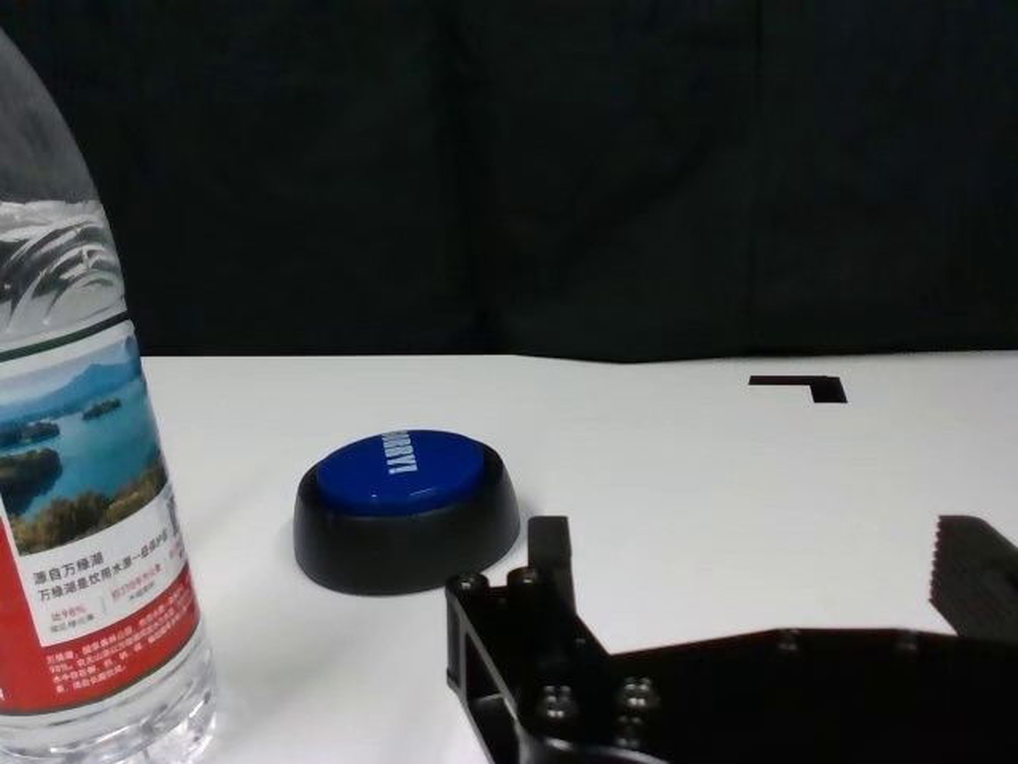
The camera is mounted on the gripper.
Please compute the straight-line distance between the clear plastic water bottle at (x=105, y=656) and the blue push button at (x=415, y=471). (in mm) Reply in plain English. The distance from the clear plastic water bottle at (x=105, y=656) to the blue push button at (x=415, y=471) is 138 millimeters.
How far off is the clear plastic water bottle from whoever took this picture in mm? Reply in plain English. Along the camera's viewing axis, the clear plastic water bottle is 236 millimeters out.
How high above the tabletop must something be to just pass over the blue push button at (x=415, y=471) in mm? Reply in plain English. The top of the blue push button at (x=415, y=471) is 40 millimeters above the tabletop.
